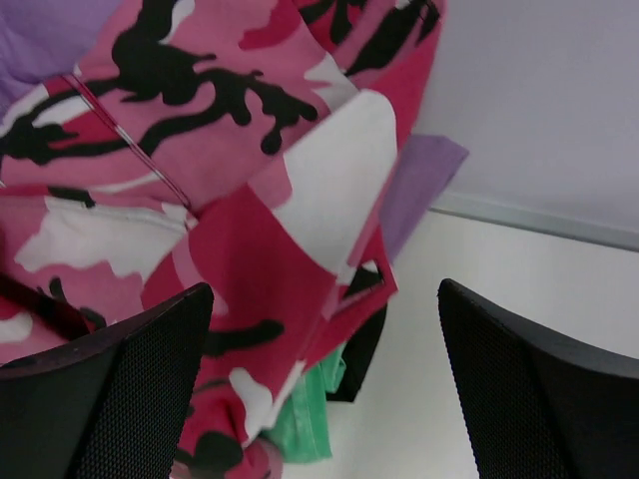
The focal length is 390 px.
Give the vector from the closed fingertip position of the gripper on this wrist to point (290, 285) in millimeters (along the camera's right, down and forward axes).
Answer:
(-15, 2, 34)

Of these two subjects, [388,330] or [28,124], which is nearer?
[28,124]

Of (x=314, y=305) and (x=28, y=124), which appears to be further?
(x=28, y=124)

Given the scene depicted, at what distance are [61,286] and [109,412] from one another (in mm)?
202

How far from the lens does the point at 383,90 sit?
18.4 centimetres

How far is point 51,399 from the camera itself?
64mm

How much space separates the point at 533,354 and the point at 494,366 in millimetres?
20

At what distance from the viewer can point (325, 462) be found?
16.34 inches

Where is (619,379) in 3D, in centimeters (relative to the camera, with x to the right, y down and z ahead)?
(4.4, 2.1, 5.8)

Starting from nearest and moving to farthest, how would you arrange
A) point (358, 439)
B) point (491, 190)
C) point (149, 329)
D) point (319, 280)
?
1. point (149, 329)
2. point (319, 280)
3. point (358, 439)
4. point (491, 190)

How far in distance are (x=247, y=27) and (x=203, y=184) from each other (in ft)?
0.34

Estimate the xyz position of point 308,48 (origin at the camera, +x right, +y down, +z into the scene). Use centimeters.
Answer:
(-1.1, -12.0, 24.3)

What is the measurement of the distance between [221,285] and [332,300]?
0.07 metres

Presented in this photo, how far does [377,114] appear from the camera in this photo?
0.18 m

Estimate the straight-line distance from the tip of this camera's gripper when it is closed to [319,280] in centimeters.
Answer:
3.6

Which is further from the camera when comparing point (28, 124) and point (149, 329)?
point (28, 124)

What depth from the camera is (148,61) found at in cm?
23.9

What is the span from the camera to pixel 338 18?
0.811 ft

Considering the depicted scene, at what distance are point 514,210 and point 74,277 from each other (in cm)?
49.7

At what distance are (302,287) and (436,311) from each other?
1.078 ft

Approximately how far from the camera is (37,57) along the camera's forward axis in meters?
0.31

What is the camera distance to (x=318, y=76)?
242 mm

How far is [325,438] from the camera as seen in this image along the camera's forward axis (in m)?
0.30

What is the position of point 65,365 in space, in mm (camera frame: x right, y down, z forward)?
(-49, 24, 73)

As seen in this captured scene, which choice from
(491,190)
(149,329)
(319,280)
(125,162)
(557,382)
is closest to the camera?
(557,382)

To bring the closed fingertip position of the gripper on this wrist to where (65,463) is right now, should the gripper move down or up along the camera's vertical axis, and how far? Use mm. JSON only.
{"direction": "down", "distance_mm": 22}

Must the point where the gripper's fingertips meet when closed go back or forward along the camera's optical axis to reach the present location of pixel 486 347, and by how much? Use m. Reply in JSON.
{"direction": "back", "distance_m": 0.046}
